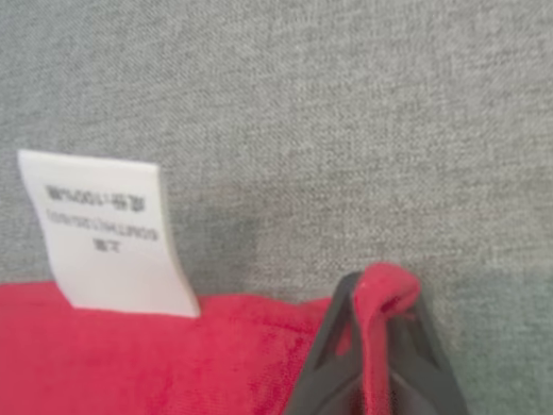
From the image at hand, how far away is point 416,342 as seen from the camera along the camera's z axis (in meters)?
0.077

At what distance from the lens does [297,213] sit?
0.109m

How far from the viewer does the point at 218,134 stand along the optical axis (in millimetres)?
124

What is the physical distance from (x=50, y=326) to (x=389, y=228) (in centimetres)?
7.9

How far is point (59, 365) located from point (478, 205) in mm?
94

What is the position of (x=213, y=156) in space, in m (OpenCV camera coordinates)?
(-0.014, -0.011, 0.123)

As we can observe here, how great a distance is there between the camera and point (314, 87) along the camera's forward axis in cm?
11.6

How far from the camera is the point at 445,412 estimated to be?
64mm

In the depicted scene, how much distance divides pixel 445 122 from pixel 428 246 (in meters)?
0.025

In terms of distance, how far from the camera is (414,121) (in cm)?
10.2

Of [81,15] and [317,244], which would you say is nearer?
[317,244]

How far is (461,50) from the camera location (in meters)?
0.101

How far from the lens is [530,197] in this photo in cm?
8.7

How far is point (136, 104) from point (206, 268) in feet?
0.162

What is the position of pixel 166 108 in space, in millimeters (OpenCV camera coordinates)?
(-26, -24, 134)

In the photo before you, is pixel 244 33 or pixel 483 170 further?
pixel 244 33

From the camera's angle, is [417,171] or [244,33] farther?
[244,33]
